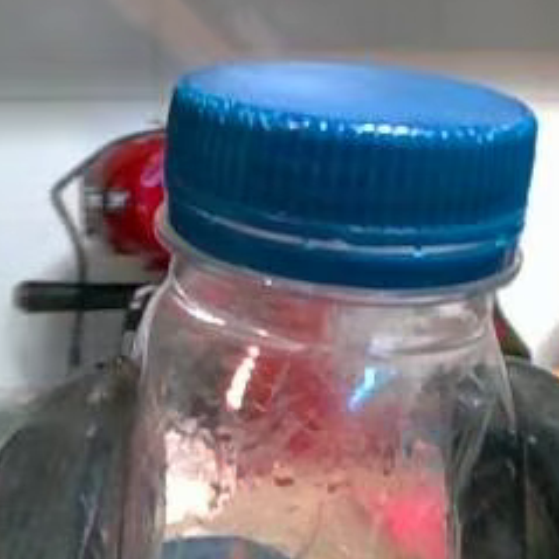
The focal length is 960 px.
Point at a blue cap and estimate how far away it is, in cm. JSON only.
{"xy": [347, 167], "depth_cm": 6.9}
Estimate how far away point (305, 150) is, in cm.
7.0
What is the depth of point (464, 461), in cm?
8.3
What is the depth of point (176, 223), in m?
0.082
